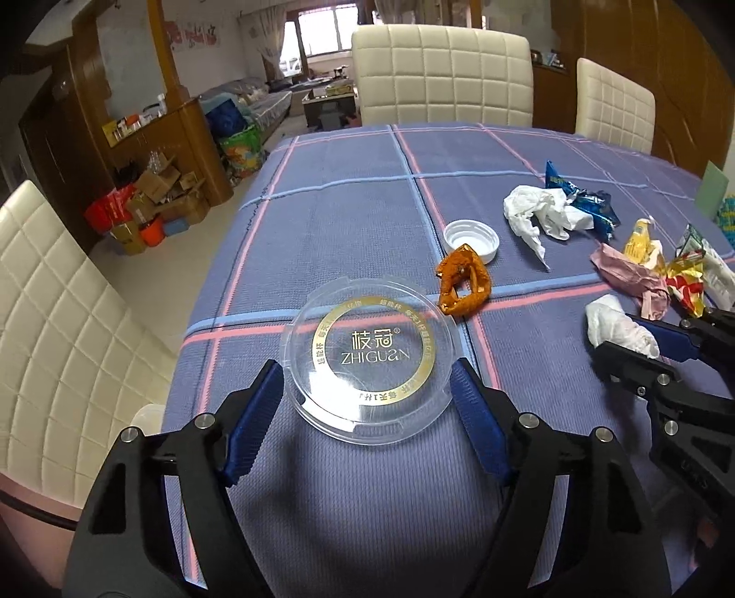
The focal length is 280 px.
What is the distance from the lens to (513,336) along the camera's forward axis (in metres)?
0.143

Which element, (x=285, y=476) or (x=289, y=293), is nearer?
(x=285, y=476)

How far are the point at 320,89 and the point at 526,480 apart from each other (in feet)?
14.884

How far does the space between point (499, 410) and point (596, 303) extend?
0.111 meters

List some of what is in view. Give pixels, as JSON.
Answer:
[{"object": "tissue", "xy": [619, 324]}, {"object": "clear round plastic lid", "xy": [370, 357]}]

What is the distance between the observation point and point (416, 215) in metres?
0.223

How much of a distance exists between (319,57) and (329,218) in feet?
19.310

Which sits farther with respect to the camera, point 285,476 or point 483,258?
point 483,258

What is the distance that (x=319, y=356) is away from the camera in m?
0.141

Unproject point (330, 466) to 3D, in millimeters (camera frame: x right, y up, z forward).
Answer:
(-16, -78, 112)

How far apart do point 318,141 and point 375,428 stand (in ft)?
1.291

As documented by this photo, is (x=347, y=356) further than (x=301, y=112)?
No

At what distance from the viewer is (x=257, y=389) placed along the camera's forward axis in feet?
0.290

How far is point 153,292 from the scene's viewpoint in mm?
1362

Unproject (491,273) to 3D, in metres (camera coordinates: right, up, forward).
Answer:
(0.083, 0.015, 0.176)

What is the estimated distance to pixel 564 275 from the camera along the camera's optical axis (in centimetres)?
16.7

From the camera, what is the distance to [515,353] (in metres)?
0.137

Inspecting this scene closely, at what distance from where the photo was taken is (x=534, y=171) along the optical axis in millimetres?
269
